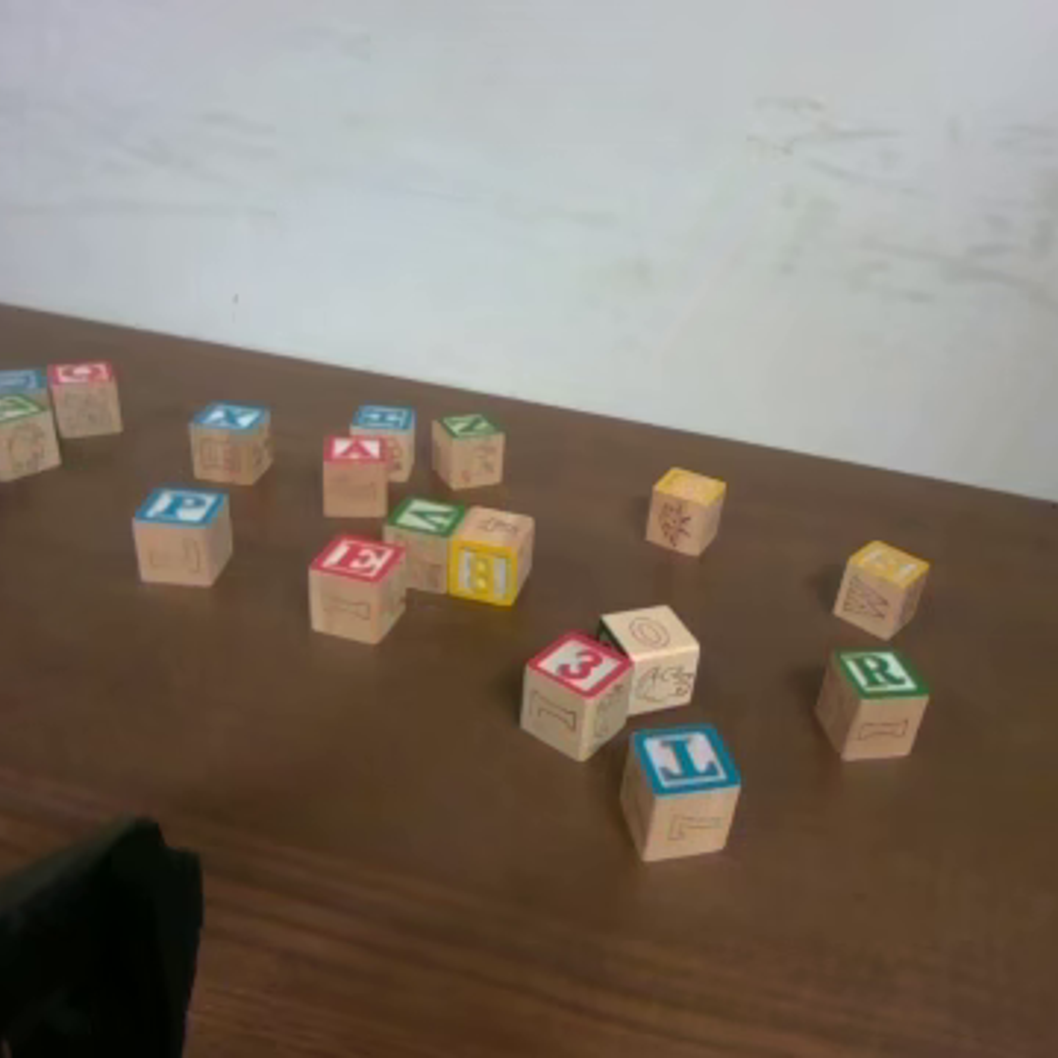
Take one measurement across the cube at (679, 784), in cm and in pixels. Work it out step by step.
Physical size ≈ 4.0 cm
Endpoints: (674, 729), (687, 852)
Size in the image = √((687 - 674)² + (852 - 729)²) = 124 px
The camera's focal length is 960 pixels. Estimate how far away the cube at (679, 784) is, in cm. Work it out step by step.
Distance = focal length × physical size / size in the image = 960 × 4.0 / 124 = 31.0 cm
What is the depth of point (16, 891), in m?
0.072
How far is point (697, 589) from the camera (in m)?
0.464
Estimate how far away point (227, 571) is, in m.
0.422
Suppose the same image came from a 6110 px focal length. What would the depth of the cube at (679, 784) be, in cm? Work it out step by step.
Distance = focal length × physical size / size in the image = 6110 × 4.0 / 124 = 197.1 cm
